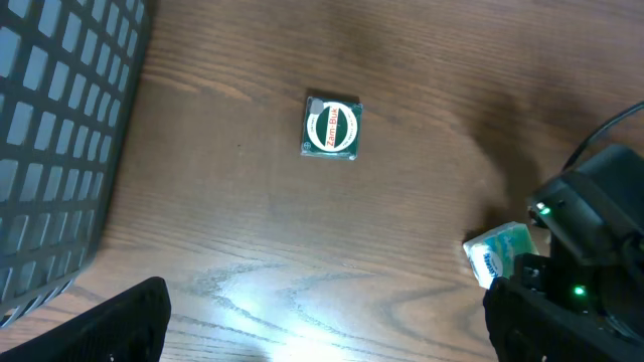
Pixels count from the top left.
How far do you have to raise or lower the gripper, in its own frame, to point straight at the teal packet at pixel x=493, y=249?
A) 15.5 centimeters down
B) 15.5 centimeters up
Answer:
A)
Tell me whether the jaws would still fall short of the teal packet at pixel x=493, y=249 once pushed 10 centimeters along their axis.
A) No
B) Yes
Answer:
B)
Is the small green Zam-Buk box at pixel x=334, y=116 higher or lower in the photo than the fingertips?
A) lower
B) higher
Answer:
B)
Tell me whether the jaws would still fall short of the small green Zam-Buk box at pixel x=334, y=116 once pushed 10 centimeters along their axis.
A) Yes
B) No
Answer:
A)
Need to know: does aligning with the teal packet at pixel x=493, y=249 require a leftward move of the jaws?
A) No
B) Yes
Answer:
A)
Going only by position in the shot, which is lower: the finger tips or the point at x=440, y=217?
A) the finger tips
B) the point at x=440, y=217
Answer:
A)
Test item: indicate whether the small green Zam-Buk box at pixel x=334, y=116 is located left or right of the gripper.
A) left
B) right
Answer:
B)
